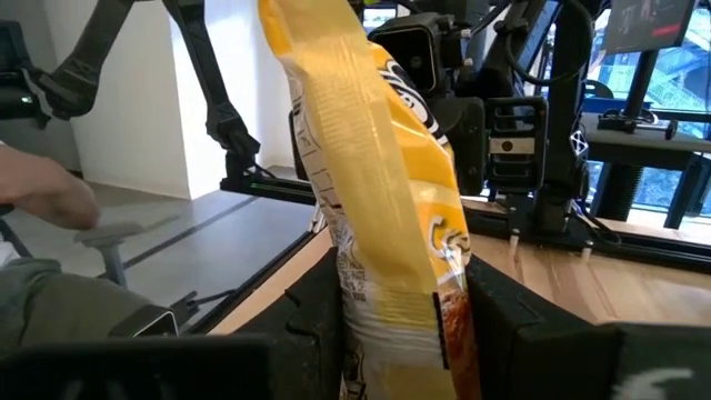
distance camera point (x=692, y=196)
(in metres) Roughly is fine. 2.17 metres
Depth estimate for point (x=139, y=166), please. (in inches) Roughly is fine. 127 inches
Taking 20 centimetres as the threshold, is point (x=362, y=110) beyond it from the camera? no
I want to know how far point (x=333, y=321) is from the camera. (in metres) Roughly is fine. 0.08 metres
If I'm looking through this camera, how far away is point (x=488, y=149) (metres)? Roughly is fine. 0.22 metres
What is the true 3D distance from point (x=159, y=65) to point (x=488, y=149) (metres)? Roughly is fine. 3.22 metres
